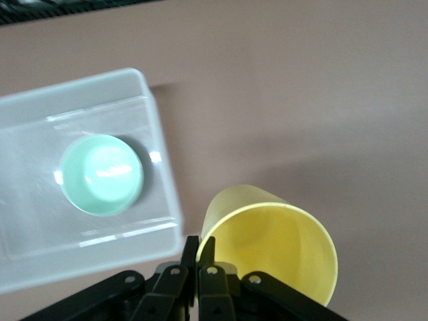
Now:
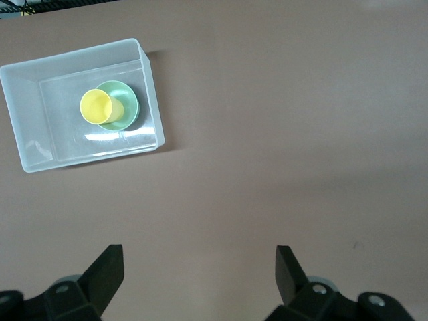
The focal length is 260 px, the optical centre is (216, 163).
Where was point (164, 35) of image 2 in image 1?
[176, 60]
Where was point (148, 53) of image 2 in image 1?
[152, 87]
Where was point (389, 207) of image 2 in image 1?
out of view
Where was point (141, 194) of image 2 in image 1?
hidden
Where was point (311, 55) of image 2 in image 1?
[395, 84]
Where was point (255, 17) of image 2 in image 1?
[311, 31]
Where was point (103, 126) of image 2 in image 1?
[85, 208]
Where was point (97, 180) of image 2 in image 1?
[76, 286]
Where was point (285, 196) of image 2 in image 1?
[368, 294]
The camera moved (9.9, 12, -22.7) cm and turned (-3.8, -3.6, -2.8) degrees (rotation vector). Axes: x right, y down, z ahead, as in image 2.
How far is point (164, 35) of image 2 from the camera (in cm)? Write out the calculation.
In image 1: (176, 60)
Lens distortion: small
With the camera's turn undone = (176, 60) rotated by (3.8, 3.6, 2.8) degrees = (197, 39)
Shift in x = 197 − 164 = 33 px
Pixels from centre = 197 − 216 = -19 px
Depth = (focal length × move right − pixels from centre × move ahead) ÷ shift = (260 × 9.9 − (-19) × (-22.7)) ÷ 33 = (2574 − 431.3) ÷ 33 = 2142.7 ÷ 33 = 64.9 cm
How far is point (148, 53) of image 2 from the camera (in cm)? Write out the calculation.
In image 1: (152, 87)
Lens distortion: small
With the camera's turn undone = (152, 87) rotated by (3.8, 3.6, 2.8) degrees = (172, 66)
Shift in x = 172 − 148 = 24 px
Pixels from centre = 172 − 216 = -44 px
Depth = (focal length × move right − pixels from centre × move ahead) ÷ shift = (260 × 9.9 − (-44) × (-22.7)) ÷ 24 = (2574 − 998.8) ÷ 24 = 1575.2 ÷ 24 = 65.6 cm
